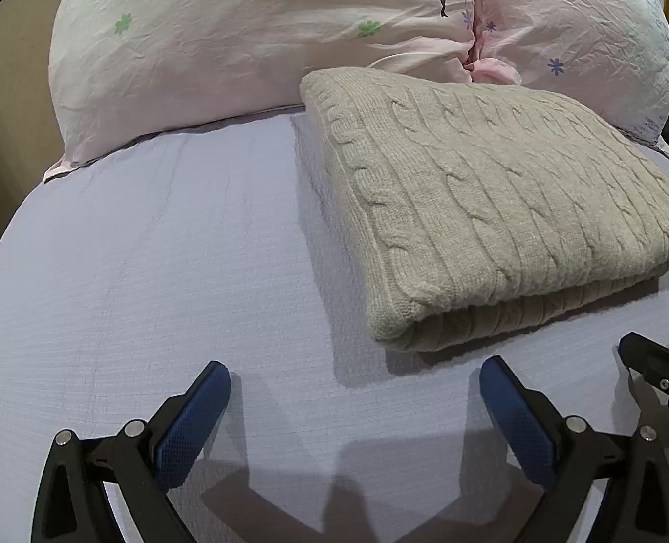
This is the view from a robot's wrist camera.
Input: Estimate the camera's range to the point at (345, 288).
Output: Roughly 13.6 centimetres
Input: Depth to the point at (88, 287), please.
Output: Roughly 14.6 centimetres
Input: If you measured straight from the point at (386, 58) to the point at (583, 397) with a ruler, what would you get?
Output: Roughly 31.0 centimetres
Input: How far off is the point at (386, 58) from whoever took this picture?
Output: Roughly 24.1 centimetres
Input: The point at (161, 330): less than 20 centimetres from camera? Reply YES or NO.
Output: YES
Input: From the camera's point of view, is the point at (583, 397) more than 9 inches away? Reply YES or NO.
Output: NO
